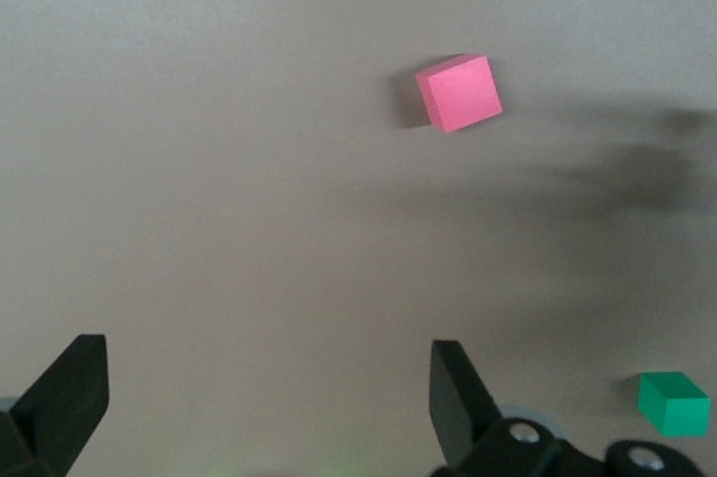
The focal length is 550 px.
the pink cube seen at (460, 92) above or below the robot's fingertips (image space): above
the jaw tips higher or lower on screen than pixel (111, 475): higher
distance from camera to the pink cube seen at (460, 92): 532 millimetres
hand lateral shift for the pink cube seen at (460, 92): right 161 millimetres
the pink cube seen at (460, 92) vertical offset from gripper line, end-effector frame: up 97 millimetres
